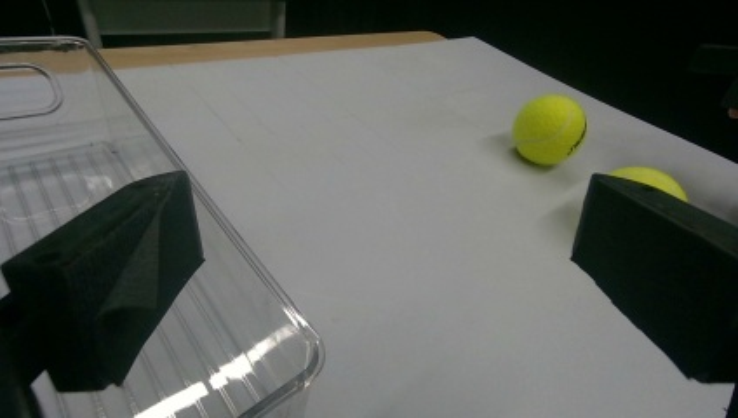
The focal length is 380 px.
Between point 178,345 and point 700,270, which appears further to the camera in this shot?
point 178,345

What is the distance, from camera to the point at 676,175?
1.422 feet

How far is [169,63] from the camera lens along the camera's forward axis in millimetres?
404

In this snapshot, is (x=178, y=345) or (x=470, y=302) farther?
(x=470, y=302)

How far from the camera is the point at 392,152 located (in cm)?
34.2

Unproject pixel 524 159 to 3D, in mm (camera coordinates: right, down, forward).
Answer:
(159, -51, 385)

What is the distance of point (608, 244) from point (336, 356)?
143 millimetres

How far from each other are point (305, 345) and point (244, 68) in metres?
0.371

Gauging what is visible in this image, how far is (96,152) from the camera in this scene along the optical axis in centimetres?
26.3

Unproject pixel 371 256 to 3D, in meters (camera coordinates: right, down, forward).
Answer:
(0.001, 0.030, 0.243)

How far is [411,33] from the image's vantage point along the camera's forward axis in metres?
0.687

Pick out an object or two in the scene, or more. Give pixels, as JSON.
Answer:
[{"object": "clear plastic container", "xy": [216, 305]}]

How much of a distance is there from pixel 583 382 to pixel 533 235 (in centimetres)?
11.5

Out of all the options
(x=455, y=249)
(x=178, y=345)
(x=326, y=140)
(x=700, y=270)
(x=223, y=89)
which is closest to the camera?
(x=700, y=270)

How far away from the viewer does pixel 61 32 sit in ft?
4.075

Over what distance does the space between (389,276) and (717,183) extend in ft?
1.482

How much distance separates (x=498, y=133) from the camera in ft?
1.376

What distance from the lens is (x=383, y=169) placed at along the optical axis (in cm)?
31.8
